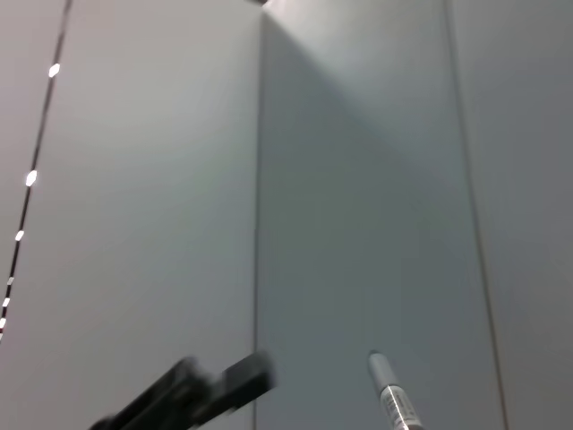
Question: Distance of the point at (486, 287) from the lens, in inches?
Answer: 21.2

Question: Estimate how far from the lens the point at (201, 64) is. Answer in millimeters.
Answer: 1001

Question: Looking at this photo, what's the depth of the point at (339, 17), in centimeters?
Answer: 86.3

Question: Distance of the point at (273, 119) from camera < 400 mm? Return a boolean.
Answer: false

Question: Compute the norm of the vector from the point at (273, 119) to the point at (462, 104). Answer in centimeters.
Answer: 42.8

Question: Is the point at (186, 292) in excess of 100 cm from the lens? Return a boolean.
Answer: false

